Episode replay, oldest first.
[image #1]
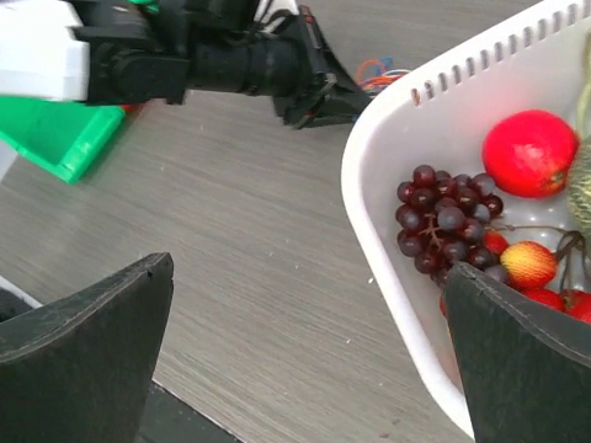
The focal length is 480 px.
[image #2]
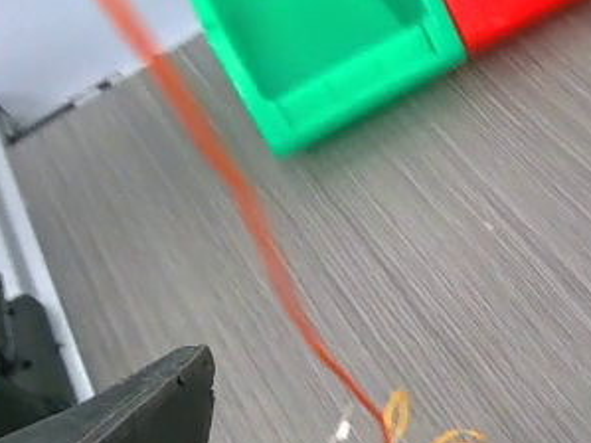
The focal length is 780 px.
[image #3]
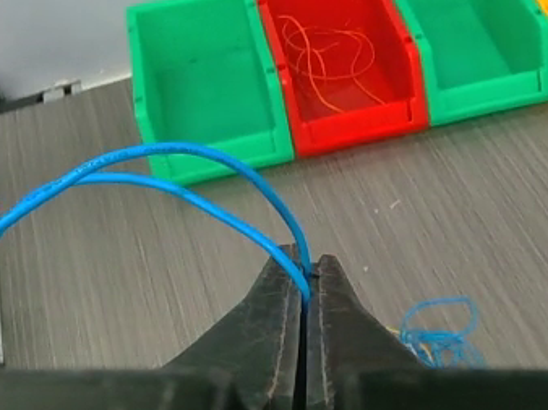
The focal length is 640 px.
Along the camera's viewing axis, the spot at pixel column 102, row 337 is 50 cm out.
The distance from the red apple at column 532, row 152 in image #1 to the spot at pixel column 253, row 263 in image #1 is 30 cm.
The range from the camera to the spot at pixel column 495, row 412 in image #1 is 11 cm.
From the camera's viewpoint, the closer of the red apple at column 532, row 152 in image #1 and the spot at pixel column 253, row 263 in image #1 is the red apple at column 532, row 152 in image #1.
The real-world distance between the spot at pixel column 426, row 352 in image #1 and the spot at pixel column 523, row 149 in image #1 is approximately 20 cm.
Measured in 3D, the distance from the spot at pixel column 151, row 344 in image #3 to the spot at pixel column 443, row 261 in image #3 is 24 cm.
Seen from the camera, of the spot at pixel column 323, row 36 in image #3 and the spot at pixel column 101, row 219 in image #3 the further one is the spot at pixel column 323, row 36 in image #3.
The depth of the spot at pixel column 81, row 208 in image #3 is 57 cm.
